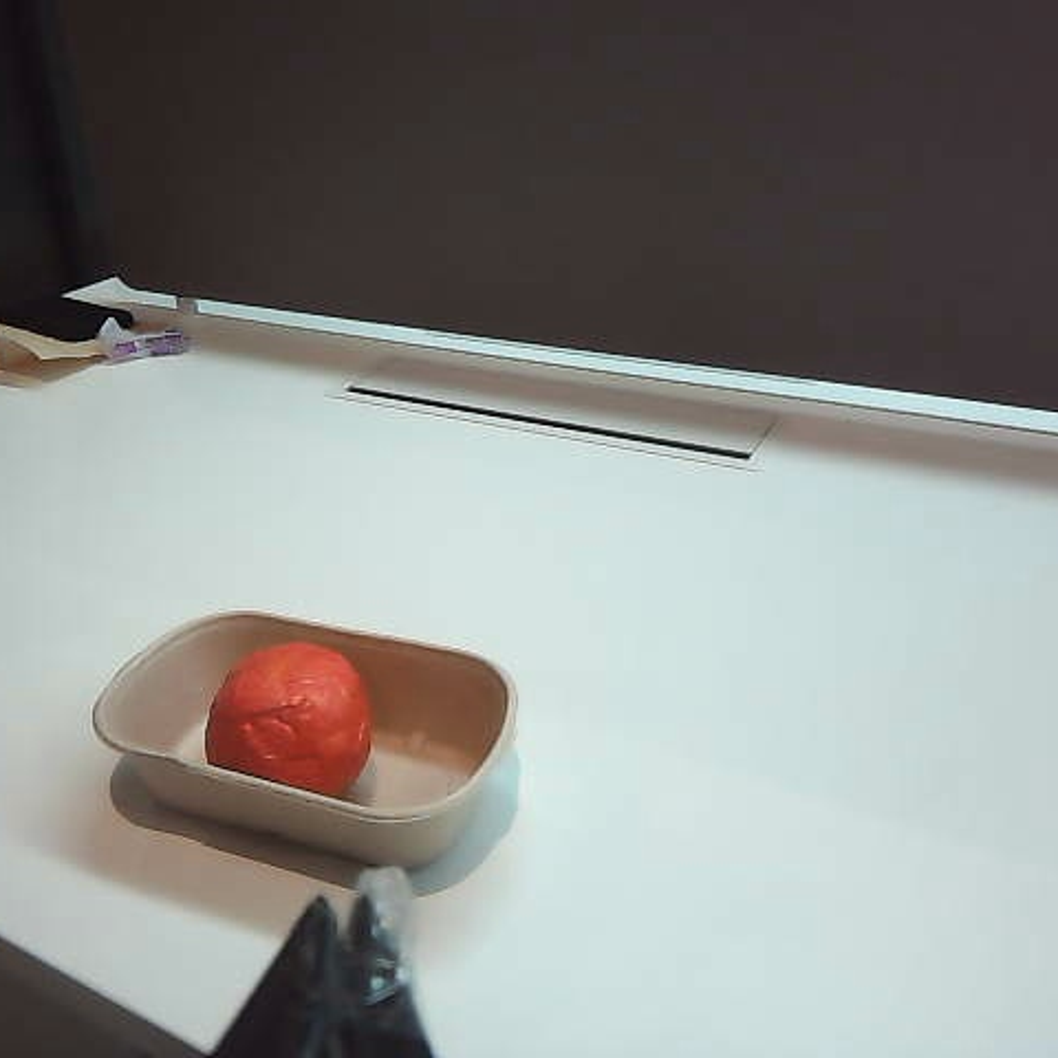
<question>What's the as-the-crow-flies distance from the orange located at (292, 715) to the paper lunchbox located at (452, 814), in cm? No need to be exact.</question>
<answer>approx. 8 cm</answer>
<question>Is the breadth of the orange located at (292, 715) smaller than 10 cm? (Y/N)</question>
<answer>Y</answer>
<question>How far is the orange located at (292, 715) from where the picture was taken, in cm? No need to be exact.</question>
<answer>approx. 42 cm</answer>
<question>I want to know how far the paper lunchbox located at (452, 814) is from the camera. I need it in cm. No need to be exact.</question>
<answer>approx. 40 cm</answer>
